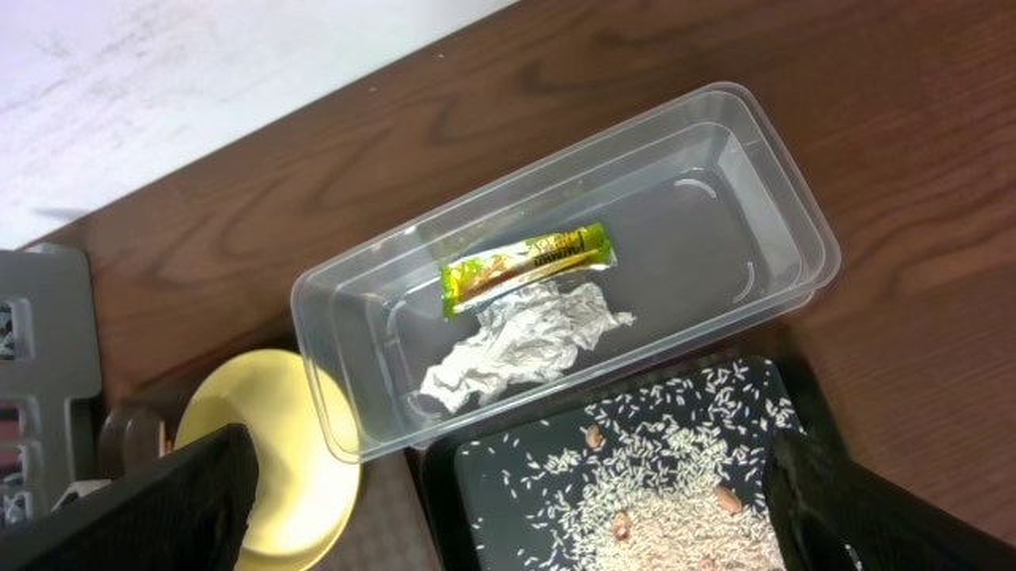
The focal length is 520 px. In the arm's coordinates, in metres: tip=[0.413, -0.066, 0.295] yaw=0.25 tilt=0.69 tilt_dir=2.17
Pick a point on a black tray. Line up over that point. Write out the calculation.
Black tray: pixel (496, 506)
Spot straight below the gripper: (618, 414)
Error right in the picture ~ -0.093 m
Error up in the picture ~ -0.070 m
Picture right, in the arm's axes = (cos(yaw), sin(yaw)) = (cos(0.25), sin(0.25)) = (0.969, 0.247)
Picture up, in the arm's axes = (-sin(yaw), cos(yaw)) = (-0.247, 0.969)
Move = error right * picture right + error up * picture up = -0.093 * (0.969, 0.247) + (-0.070) * (-0.247, 0.969) = (-0.073, -0.091) m
Target = tip + move = (0.413, -0.066) + (-0.073, -0.091) = (0.340, -0.157) m
Distance to move = sqrt((-0.073)**2 + (-0.091)**2) = 0.117 m
Lined up before the move (within 0.02 m)? 0.117 >= 0.02, so no
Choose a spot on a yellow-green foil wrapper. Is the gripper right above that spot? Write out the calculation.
Yellow-green foil wrapper: pixel (492, 272)
Spot straight below the gripper: (618, 414)
Error right in the picture ~ -0.087 m
Error up in the picture ~ 0.106 m
Picture right, in the arm's axes = (cos(yaw), sin(yaw)) = (cos(0.25), sin(0.25)) = (0.969, 0.247)
Picture up, in the arm's axes = (-sin(yaw), cos(yaw)) = (-0.247, 0.969)
Move = error right * picture right + error up * picture up = -0.087 * (0.969, 0.247) + 0.106 * (-0.247, 0.969) = (-0.110, 0.081) m
Target = tip + move = (0.413, -0.066) + (-0.110, 0.081) = (0.303, 0.015) m
Distance to move = sqrt((-0.110)**2 + 0.081**2) = 0.137 m
Lined up (within 0.02 m)? 0.137 >= 0.02, so no
